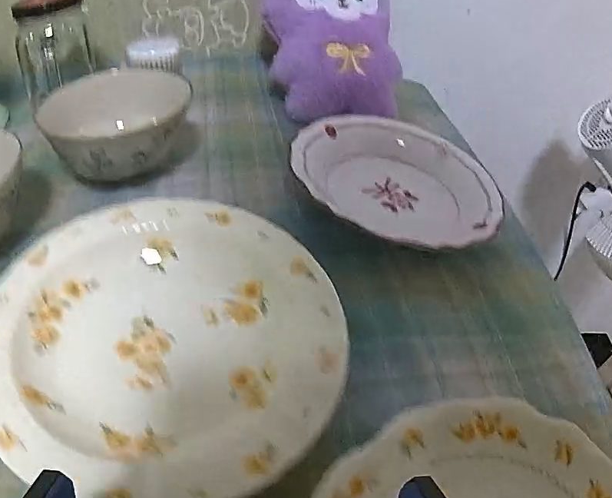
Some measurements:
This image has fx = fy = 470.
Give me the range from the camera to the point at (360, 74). 17.6 inches
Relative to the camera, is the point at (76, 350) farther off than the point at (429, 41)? no
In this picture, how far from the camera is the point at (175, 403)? 9.1 inches
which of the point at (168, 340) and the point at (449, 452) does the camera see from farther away the point at (168, 340)
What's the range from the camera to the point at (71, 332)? 9.7 inches
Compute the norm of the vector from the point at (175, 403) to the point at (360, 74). 14.1 inches
